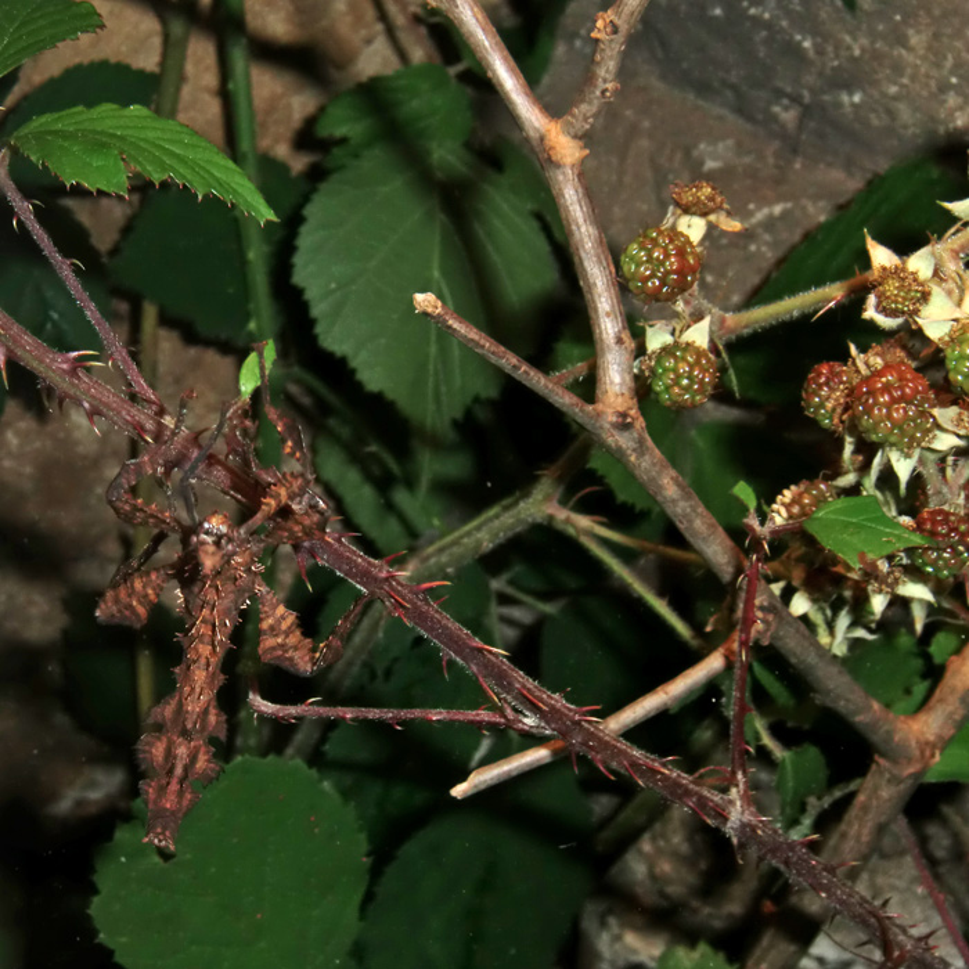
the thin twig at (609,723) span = 4.8 centimeters
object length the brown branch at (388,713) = 4.0 centimeters
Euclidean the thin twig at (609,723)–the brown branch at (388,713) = 3.8 centimeters
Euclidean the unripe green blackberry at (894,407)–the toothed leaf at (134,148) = 11.9 centimeters
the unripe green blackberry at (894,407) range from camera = 21.3 centimeters
